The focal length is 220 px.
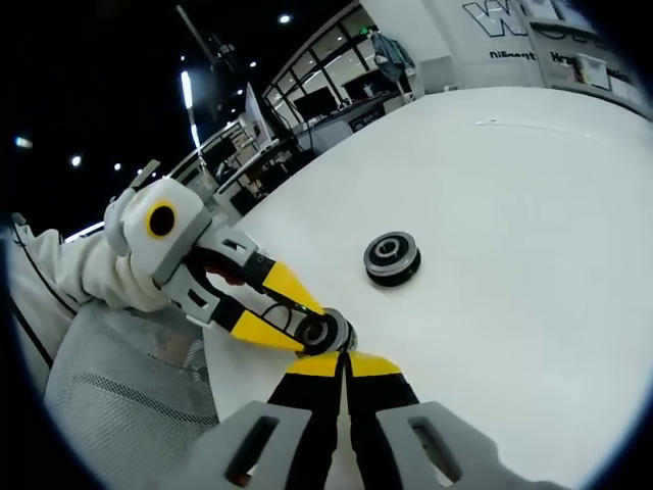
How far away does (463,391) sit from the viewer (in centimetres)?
7.8

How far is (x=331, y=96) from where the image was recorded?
232.7 centimetres

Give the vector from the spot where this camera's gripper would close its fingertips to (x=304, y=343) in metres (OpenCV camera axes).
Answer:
(-0.025, -0.003, 0.001)

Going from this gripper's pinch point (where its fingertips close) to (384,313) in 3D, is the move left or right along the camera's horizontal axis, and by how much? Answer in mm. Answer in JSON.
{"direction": "right", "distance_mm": 27}

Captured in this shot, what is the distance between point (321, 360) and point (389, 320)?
0.061 m

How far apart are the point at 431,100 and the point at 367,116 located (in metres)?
1.468

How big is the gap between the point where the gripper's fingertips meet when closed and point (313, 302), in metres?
0.036

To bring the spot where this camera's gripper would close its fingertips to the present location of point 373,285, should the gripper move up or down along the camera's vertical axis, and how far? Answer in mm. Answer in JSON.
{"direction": "up", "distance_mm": 35}

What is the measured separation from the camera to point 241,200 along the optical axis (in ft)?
11.820

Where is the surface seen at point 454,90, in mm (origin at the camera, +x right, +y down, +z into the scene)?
(1022, -1403, 1288)

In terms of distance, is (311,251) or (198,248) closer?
(198,248)

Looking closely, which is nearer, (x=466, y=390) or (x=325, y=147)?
(x=466, y=390)

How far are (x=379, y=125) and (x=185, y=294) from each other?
697mm

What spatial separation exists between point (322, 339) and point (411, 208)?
0.154m

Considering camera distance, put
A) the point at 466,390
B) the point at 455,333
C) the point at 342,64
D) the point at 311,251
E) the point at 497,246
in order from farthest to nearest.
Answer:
the point at 342,64 → the point at 311,251 → the point at 497,246 → the point at 455,333 → the point at 466,390

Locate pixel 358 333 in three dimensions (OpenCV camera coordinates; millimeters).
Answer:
(14, 56, 138)

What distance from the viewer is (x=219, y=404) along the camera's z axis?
138mm

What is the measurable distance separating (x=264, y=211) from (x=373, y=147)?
0.286 meters

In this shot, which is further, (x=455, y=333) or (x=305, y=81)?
(x=305, y=81)

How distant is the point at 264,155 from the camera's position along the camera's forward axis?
0.631m

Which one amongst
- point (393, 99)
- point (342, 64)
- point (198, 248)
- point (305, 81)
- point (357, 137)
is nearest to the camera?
point (198, 248)

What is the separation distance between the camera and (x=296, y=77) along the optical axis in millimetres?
3562

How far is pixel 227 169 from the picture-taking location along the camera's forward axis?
10.778ft

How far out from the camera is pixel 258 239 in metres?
0.361

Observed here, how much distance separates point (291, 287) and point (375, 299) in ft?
0.200

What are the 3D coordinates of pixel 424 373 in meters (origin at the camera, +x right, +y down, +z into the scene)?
(0.047, 0.067, 0.097)

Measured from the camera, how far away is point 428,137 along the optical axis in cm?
34.0
